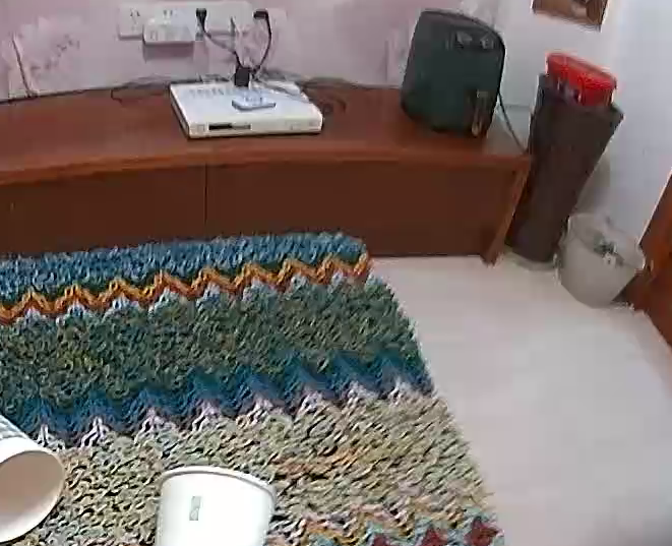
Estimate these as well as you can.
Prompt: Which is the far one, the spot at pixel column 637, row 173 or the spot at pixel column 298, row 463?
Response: the spot at pixel column 637, row 173

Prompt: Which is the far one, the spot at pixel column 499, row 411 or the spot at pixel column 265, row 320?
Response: the spot at pixel column 499, row 411

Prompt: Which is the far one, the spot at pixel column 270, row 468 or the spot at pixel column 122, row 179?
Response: the spot at pixel column 122, row 179

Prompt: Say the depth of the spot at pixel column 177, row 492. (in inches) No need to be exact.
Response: 12 in

